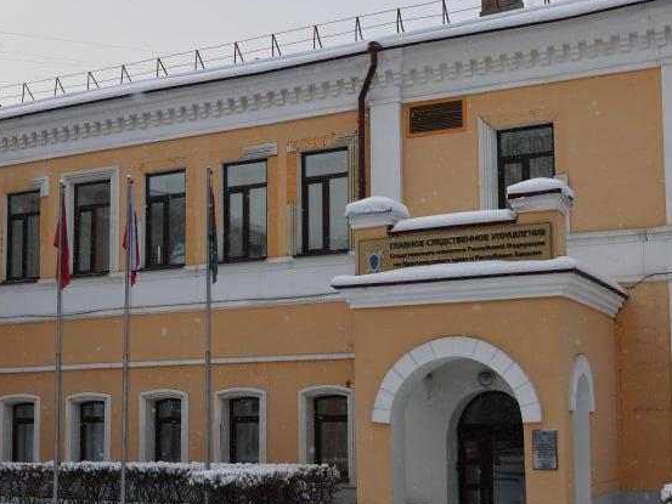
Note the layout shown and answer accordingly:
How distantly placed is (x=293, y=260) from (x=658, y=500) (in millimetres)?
7519

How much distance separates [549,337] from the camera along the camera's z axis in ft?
42.7

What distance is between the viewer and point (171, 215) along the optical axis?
20.6 m

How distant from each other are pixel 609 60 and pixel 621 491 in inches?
269

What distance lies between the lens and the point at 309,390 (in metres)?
18.3

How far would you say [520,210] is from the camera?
13.8 meters

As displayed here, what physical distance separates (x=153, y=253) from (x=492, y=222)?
8.87 m

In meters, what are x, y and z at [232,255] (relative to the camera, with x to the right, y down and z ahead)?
(-1.98, 0.08, 19.78)

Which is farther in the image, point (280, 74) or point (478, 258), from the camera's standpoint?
point (280, 74)

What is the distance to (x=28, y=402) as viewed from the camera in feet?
69.0

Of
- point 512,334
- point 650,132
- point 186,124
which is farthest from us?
point 186,124

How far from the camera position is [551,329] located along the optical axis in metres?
13.1

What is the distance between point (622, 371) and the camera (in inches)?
629

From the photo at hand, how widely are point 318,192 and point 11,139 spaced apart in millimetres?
7352

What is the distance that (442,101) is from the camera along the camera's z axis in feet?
59.7

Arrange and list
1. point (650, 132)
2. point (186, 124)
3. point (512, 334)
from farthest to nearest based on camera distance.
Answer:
point (186, 124) > point (650, 132) > point (512, 334)

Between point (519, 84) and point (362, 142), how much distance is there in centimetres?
289

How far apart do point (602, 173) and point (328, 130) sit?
5057 millimetres

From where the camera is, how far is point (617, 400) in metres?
15.8

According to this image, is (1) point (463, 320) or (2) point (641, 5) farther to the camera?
(2) point (641, 5)

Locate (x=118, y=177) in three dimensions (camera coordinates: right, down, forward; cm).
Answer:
(-442, -150, 2103)

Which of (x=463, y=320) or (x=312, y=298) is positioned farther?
(x=312, y=298)

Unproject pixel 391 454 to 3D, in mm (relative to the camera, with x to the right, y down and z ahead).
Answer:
(752, 2731, 13791)
